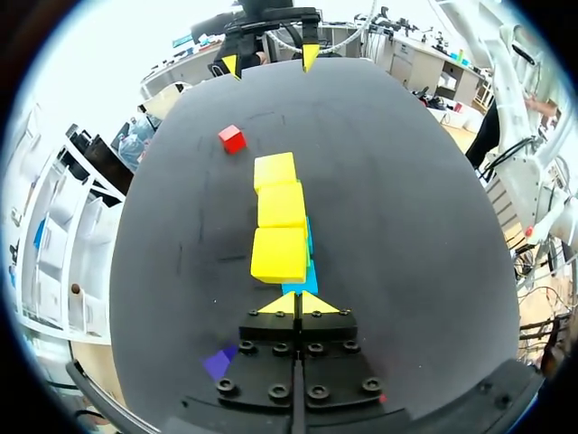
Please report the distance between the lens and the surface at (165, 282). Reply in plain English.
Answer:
Measured from the camera, the surface at (165, 282) is 7.7 inches away.
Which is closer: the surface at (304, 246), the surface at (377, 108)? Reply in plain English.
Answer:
In the depth comparison of the surface at (304, 246) and the surface at (377, 108), the closer one is the surface at (304, 246).
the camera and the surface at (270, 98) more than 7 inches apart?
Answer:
Yes
